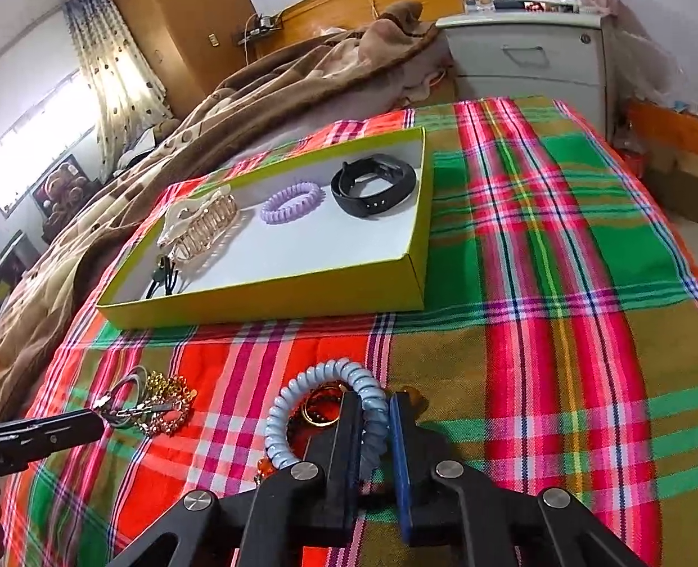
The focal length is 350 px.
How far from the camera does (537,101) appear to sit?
29.2 cm

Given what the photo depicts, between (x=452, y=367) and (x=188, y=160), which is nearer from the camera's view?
(x=452, y=367)

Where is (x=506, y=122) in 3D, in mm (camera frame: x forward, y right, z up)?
(271, 140, 151)

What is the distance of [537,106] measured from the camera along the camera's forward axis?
0.283m

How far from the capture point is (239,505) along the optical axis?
0.067 m

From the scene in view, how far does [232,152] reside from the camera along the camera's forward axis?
588mm

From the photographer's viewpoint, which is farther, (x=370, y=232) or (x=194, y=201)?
(x=194, y=201)

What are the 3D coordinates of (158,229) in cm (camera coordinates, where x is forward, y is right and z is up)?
(32.8, -20.3, 6.2)

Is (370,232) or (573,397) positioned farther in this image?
(370,232)

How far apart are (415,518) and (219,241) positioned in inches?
10.89

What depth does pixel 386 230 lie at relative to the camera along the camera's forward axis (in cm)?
21.2

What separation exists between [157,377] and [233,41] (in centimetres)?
219.0

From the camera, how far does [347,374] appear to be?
0.137 meters

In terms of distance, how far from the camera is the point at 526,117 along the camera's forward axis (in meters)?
0.269

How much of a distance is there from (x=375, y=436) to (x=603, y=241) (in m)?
0.151

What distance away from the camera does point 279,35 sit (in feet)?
5.067

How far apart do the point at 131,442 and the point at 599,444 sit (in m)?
0.245
